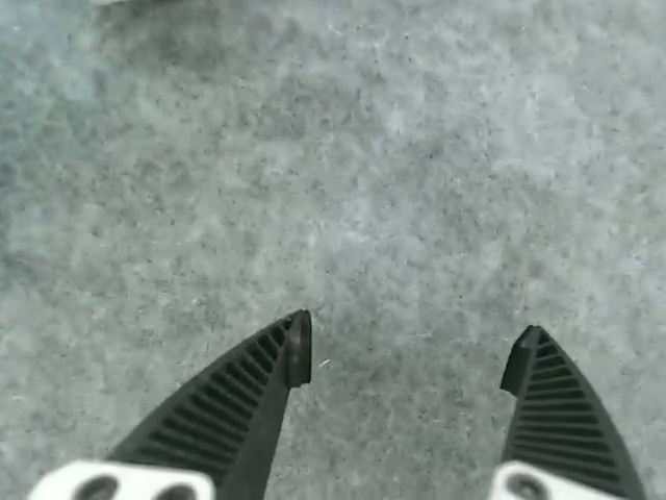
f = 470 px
the spot at [516, 179] vs the spot at [51, 45], which is further away The spot at [516, 179].
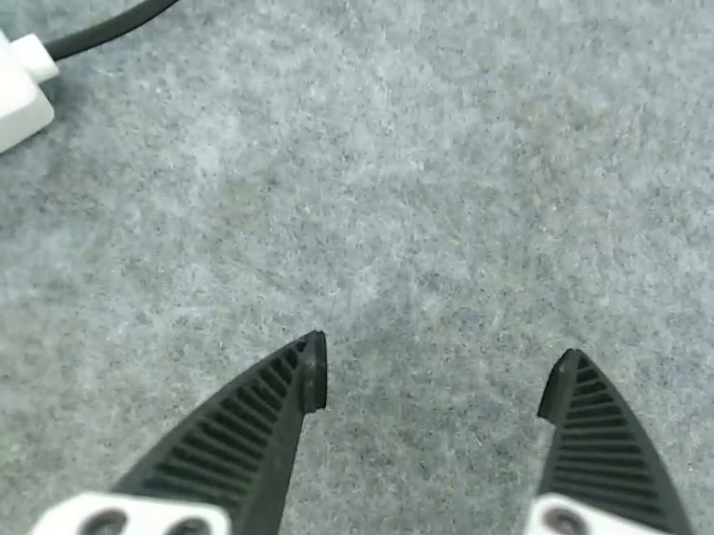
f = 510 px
the spot at [80, 103] vs the spot at [563, 90], which is further away The spot at [563, 90].
